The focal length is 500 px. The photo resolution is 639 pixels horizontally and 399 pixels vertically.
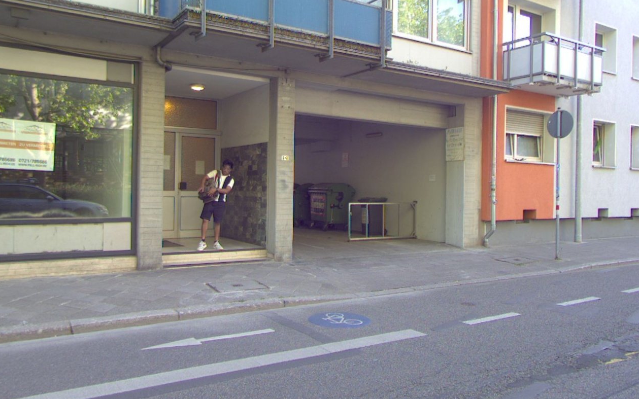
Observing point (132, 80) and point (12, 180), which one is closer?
point (132, 80)

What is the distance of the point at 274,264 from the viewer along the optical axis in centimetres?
884

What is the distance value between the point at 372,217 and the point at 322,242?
3.33 m

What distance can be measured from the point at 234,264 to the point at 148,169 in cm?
215

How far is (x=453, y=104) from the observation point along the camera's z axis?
41.2 ft

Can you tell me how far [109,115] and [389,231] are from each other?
7.67 m

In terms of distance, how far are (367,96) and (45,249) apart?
7299 mm

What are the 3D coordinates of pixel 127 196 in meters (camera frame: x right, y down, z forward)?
(-3.13, -0.04, 7.92)

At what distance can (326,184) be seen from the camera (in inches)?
599

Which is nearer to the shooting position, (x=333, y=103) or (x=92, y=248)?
(x=92, y=248)

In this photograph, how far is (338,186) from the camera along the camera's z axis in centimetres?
1536

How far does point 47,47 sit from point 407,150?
956 cm

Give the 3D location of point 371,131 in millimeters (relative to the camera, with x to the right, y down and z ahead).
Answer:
(1546, -1975, 15147)

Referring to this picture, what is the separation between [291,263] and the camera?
9.14 meters

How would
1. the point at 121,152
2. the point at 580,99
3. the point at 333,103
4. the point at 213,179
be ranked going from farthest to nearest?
the point at 580,99 → the point at 333,103 → the point at 213,179 → the point at 121,152

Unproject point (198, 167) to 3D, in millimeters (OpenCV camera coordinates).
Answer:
(-2756, -705, 11125)

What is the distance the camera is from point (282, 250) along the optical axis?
31.3 ft

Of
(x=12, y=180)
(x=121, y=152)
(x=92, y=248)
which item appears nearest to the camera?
(x=92, y=248)

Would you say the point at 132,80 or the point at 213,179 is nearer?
the point at 132,80

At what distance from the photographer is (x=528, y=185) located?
1369 centimetres

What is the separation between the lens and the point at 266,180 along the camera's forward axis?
9.55m

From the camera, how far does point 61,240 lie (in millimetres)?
7352

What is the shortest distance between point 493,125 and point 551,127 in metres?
1.58
